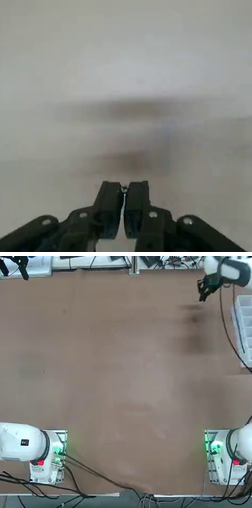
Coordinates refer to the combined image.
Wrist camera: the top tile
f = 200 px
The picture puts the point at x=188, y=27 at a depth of 10.6 in.
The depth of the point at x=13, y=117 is 11.9 in.
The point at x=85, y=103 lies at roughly 11.6 in from the camera.
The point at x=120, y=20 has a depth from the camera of 10.7 in.
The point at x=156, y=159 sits 11.9 in from the camera.
